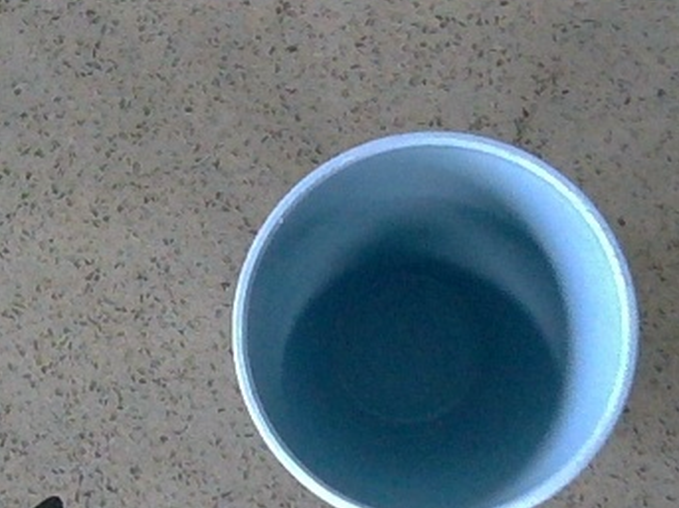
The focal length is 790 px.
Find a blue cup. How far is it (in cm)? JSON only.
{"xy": [436, 315], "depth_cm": 25.3}
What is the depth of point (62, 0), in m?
0.271
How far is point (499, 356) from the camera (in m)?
0.248
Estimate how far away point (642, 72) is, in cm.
25.6
